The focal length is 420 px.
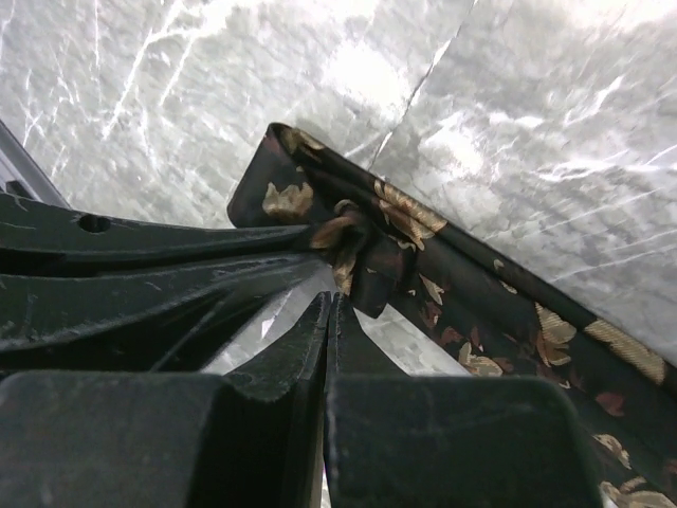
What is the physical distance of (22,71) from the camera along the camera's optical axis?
0.359 m

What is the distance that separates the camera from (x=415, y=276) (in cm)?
18.4

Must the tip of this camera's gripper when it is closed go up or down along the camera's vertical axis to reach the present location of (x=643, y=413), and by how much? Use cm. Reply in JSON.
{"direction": "down", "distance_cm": 3.8}

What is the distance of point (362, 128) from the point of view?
18.3 centimetres

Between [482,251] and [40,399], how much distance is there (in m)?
0.155

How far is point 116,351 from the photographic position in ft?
0.450

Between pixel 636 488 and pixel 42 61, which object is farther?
pixel 42 61

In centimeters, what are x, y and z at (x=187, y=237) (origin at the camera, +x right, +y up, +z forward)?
(-5.6, 0.5, 14.6)

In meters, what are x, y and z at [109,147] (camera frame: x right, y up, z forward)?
(-0.182, 0.080, 0.317)

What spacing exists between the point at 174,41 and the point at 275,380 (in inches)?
9.05

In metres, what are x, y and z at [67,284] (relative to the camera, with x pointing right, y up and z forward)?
(-0.081, -0.009, 0.119)

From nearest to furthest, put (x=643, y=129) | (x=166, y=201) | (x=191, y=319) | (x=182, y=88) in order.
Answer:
(x=643, y=129) → (x=191, y=319) → (x=182, y=88) → (x=166, y=201)

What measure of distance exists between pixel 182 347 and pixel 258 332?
0.129 metres

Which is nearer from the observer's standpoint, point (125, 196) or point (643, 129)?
point (643, 129)

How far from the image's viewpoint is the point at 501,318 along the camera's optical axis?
0.165 meters

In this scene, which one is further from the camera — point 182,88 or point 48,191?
point 48,191

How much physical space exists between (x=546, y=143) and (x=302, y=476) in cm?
13.0

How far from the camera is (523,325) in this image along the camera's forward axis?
0.160 meters

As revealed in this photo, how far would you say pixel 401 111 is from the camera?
0.557ft

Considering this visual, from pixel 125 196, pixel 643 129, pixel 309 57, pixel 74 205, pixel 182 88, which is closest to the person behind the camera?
pixel 643 129

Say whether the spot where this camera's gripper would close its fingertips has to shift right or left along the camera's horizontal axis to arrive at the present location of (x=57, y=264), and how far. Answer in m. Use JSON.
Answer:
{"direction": "left", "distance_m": 0.082}

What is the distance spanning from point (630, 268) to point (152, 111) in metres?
0.275

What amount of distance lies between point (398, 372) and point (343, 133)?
0.134 meters

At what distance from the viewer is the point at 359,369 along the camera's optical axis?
0.080 metres

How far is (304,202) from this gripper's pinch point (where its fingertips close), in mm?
48

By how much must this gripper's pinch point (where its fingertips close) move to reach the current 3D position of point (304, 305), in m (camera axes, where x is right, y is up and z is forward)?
(-0.020, -0.013, 0.099)

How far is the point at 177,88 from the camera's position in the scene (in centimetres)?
24.7
